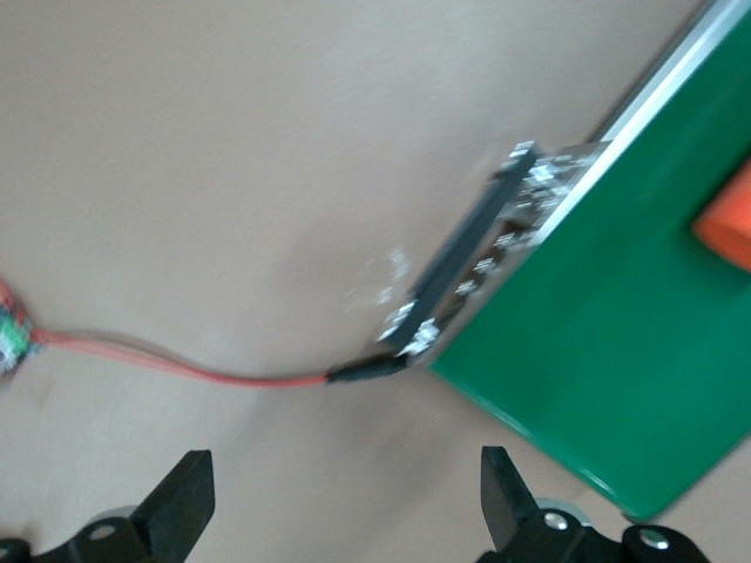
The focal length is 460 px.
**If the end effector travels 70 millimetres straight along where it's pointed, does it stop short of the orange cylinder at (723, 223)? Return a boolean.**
false

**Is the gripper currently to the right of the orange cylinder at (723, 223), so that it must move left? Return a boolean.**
false

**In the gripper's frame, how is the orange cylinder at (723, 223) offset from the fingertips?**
right 157 millimetres, up 86 millimetres and forward 36 millimetres

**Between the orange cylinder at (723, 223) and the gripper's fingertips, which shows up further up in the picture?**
the orange cylinder at (723, 223)

